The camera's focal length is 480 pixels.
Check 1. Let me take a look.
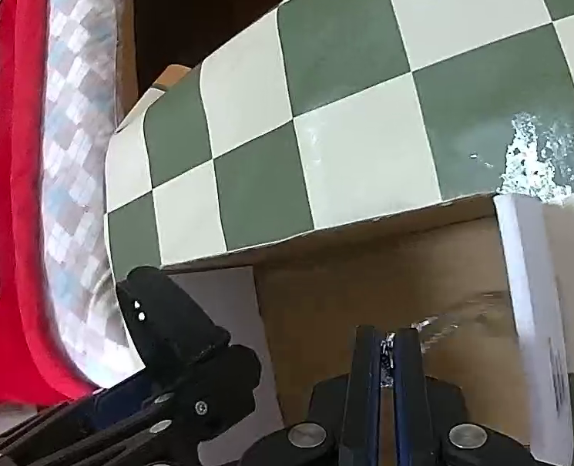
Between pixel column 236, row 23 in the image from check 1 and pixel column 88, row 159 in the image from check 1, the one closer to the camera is pixel column 88, row 159 in the image from check 1.
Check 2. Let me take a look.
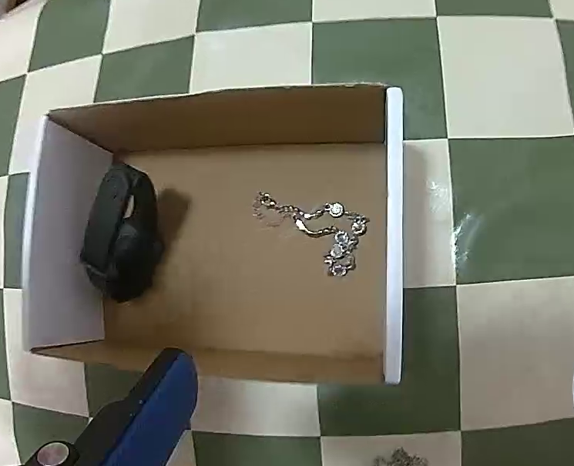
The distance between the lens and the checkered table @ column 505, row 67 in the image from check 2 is 244 mm.
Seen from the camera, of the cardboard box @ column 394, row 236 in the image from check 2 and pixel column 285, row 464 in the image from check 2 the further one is pixel column 285, row 464 in the image from check 2.
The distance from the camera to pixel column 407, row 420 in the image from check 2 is 235 mm.
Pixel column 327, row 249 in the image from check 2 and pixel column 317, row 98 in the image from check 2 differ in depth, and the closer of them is pixel column 317, row 98 in the image from check 2.
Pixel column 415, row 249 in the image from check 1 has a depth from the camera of 226 mm.
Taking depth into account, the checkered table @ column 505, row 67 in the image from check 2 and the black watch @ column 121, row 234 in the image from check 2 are 232 mm apart.
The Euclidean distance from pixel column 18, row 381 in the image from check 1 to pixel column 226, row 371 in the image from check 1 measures 498 mm.
